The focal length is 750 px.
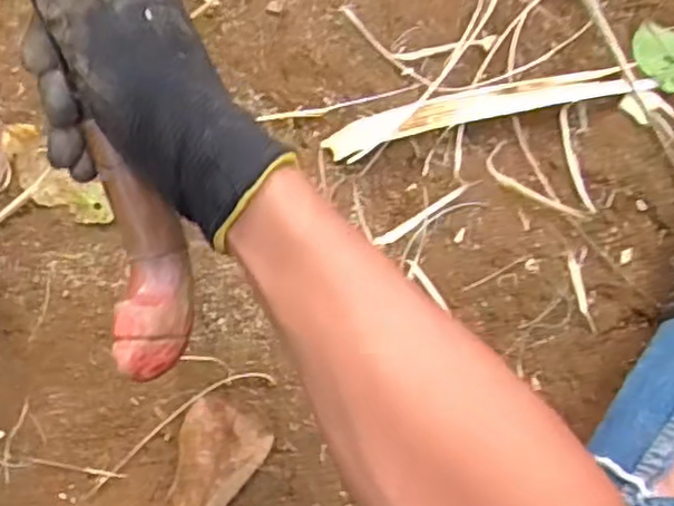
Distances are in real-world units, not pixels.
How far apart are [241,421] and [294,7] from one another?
0.304 metres

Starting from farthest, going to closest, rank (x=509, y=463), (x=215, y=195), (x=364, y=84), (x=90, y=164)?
(x=364, y=84), (x=90, y=164), (x=215, y=195), (x=509, y=463)

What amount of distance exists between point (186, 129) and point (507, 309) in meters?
0.332

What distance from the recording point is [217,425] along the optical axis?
0.532 metres

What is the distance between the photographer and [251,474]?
0.523m

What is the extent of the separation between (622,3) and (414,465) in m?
0.465

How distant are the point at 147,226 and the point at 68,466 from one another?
0.247m

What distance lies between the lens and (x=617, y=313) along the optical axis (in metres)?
0.578

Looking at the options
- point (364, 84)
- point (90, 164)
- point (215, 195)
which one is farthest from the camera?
point (364, 84)

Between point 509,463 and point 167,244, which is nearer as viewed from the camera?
point 509,463

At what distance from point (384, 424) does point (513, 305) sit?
0.303 meters

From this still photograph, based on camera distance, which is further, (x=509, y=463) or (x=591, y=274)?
(x=591, y=274)

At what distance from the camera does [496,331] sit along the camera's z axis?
0.567 meters

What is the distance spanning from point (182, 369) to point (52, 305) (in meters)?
0.101

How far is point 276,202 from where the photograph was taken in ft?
1.016

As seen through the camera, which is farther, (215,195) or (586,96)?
(586,96)

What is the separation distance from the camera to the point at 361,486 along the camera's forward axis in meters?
0.297

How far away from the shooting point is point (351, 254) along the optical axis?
30.8 cm

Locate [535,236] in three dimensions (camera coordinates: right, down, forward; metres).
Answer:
(0.147, -0.012, 0.569)

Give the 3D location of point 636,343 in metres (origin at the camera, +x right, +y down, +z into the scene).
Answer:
(0.220, 0.067, 0.569)

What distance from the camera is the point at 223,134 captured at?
310 mm

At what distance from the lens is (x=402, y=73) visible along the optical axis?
56.1 centimetres

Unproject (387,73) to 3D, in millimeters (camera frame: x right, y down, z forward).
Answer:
(37, -132, 557)
